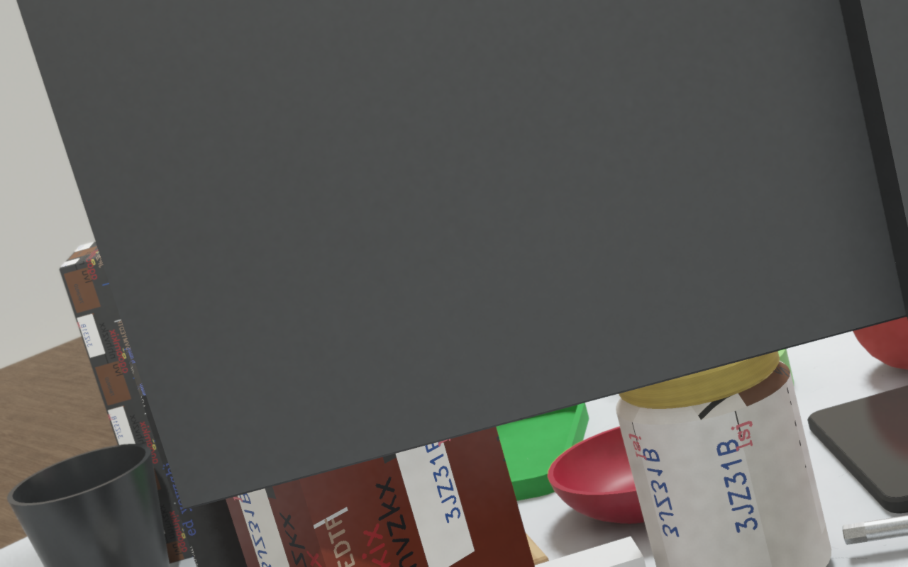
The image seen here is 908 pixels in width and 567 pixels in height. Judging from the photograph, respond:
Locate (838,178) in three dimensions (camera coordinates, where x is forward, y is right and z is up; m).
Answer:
(0.532, 0.130, 0.036)

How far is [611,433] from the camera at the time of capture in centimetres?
86.9

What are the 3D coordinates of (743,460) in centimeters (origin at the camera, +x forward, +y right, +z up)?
(66.5, 12.2, -7.5)

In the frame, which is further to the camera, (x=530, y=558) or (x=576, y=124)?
(x=530, y=558)

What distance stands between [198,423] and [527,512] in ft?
1.16

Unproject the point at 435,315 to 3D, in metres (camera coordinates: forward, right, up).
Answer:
(0.538, -0.006, -0.011)

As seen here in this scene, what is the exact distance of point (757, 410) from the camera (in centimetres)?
66.4

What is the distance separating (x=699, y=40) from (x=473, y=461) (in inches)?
8.01

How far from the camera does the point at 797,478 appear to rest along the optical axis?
67.9 cm

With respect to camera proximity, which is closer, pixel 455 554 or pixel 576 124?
pixel 576 124

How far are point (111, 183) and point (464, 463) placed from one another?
0.627 ft

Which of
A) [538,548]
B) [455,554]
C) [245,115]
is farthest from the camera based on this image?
[538,548]

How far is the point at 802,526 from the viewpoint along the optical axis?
68.1 centimetres

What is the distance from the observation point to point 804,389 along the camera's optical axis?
936 mm

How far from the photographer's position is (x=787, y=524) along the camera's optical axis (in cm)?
67.6

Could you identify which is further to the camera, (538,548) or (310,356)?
(538,548)

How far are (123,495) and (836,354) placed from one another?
17.42 inches

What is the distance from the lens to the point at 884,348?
35.14 inches

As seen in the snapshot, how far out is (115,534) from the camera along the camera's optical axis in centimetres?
85.2

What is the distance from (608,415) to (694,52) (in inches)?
19.30

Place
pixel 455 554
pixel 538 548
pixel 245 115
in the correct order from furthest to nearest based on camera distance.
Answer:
pixel 538 548, pixel 455 554, pixel 245 115

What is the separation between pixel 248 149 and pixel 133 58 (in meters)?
0.05

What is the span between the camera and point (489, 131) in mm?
525
